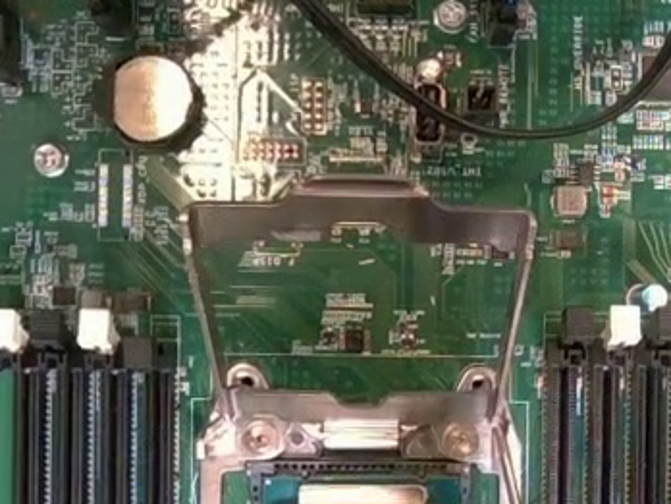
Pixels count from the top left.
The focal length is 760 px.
Q: depth of the hinged silver load plate at (365, 213)
Options: 237 millimeters | 131 millimeters
A: 131 millimeters
Q: From the camera's point of view, is the spot at pixel (490, 319) more than 400 millimeters away?
Options: No | Yes
A: No
Q: Looking at this photo, what's the depth of the spot at pixel (270, 499)?
Options: 93 millimeters | 172 millimeters
A: 172 millimeters
Q: How far away from the viewer does the spot at pixel (573, 99) sit?
Options: 183 millimeters | 369 millimeters | 91 millimeters
A: 183 millimeters
